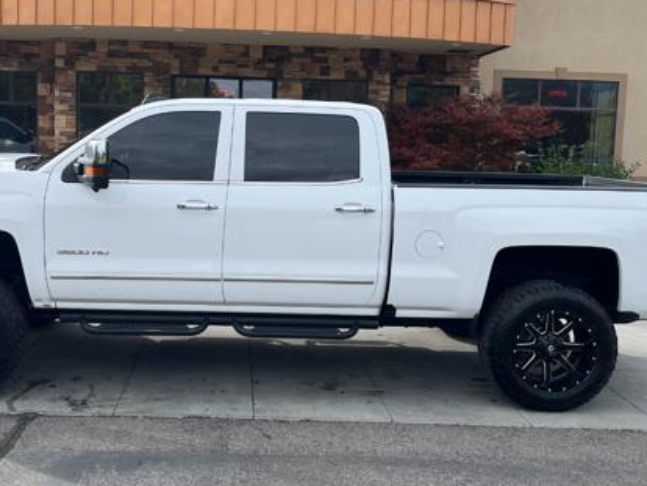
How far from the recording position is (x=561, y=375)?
5.88 meters

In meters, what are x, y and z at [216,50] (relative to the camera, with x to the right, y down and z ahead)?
(-2.13, -3.82, 15.73)

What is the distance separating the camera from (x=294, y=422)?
543 cm

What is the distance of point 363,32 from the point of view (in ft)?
44.3

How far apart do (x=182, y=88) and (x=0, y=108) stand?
3.73 metres

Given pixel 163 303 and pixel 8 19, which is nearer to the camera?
pixel 163 303

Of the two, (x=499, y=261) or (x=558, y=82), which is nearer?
(x=499, y=261)

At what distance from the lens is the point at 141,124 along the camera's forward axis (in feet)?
17.9

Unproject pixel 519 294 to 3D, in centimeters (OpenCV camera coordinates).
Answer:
(137, 36, 579)

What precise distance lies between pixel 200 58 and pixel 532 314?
11509mm

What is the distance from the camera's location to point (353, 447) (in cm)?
506

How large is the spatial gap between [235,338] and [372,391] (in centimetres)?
181

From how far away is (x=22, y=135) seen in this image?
52.1ft

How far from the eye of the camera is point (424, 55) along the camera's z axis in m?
16.4

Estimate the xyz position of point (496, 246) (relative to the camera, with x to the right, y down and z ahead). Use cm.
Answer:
(118, 2, 563)

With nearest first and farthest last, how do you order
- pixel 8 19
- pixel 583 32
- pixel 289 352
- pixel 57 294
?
pixel 57 294, pixel 289 352, pixel 8 19, pixel 583 32

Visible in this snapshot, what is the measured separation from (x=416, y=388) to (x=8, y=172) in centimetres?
343

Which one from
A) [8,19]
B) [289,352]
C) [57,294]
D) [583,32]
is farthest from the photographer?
[583,32]

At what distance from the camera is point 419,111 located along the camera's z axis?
48.8ft

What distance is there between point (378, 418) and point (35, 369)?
2.76 m

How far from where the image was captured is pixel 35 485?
426 cm

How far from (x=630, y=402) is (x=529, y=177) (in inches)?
76.7

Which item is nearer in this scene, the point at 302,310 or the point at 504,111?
the point at 302,310
